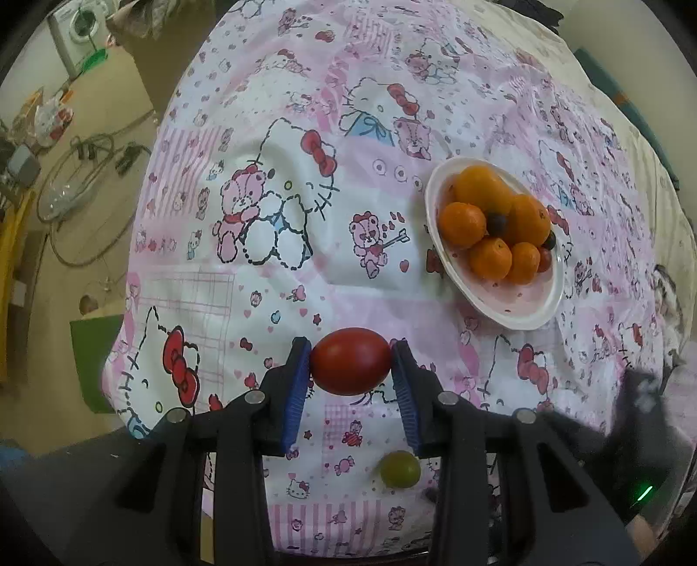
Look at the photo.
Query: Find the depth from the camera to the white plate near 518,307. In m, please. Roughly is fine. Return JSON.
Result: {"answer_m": 0.23}
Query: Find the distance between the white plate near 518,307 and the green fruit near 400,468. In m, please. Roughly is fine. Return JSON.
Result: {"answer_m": 0.19}
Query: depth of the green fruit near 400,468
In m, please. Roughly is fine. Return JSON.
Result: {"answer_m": 0.16}
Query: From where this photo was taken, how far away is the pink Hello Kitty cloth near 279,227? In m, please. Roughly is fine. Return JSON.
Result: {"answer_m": 0.19}
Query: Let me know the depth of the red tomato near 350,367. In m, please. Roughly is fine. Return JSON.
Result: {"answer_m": 0.11}
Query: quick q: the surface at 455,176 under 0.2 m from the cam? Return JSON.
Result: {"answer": false}
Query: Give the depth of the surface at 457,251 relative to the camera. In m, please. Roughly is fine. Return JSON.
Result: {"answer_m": 0.23}
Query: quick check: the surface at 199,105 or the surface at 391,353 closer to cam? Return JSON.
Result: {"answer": "surface at 391,353"}
